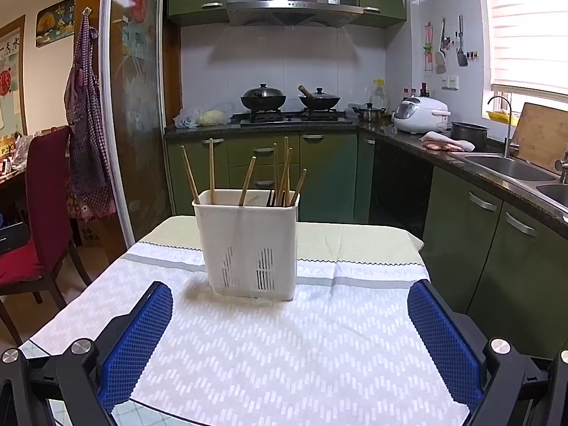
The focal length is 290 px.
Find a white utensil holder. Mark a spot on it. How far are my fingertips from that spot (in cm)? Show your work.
Where the fingertips would meet: pixel (288, 285), depth ≈ 12.9 cm
White utensil holder: pixel (251, 242), depth ≈ 39.2 cm
Ahead = object depth - fingertip depth = 39.2 - 12.9 = 26.3 cm
Right of the fingertips ≈ -4.9 cm
Down from the fingertips ≈ 1.3 cm
Straight-line distance = √(ahead² + right² + down²) = √(26.3² + (-4.9)² + 1.3²) = 26.8 cm
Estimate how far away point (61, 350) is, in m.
0.291
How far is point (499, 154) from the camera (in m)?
1.088
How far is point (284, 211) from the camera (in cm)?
36.6
